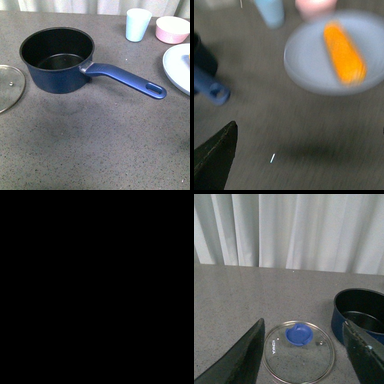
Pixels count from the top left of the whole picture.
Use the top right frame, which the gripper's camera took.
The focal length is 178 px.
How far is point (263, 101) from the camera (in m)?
0.35
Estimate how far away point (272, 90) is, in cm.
35.8
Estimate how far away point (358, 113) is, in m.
0.29
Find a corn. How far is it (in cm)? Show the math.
Location: (344, 54)
Edges: (330, 59), (356, 48)
Apparent size = sqrt((356 - 330)^2 + (59 - 48)^2) = 28 px
Actual size ≈ 5.1 cm
Depth = focal length * actual size / apparent size = 178 * 5.1 / 28 = 32.4 cm
